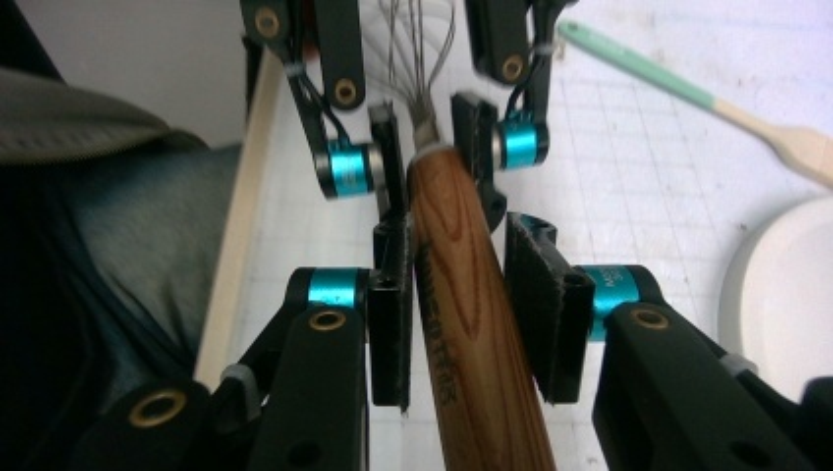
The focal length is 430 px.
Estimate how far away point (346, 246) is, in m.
0.206
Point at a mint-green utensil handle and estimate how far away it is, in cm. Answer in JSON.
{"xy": [574, 32], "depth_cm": 28.0}
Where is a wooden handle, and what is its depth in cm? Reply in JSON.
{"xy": [494, 432], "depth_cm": 6.8}
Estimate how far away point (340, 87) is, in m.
0.107
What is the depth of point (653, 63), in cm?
27.4
